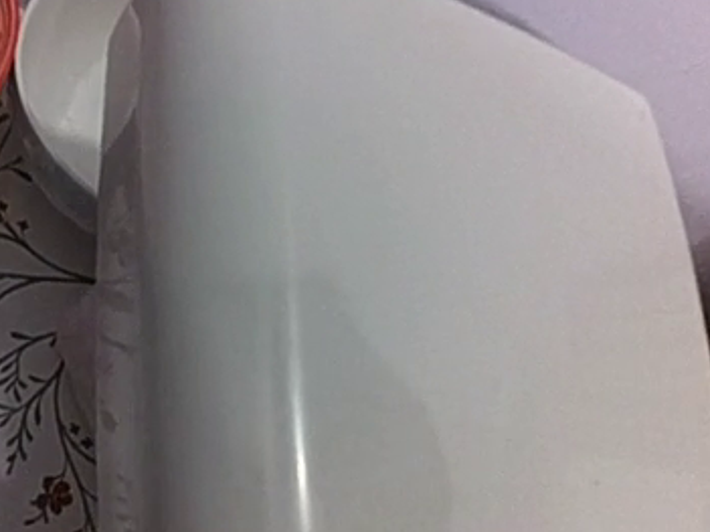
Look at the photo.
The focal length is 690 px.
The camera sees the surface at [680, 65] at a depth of 28.7 cm.
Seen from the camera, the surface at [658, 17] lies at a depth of 26.2 cm.
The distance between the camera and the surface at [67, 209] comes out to 20.6 cm.
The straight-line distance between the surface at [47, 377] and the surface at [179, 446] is 14.0 cm.
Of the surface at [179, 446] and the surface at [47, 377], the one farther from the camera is the surface at [47, 377].
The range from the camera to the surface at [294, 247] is 12.2 cm.
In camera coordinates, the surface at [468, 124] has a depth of 16.4 cm.
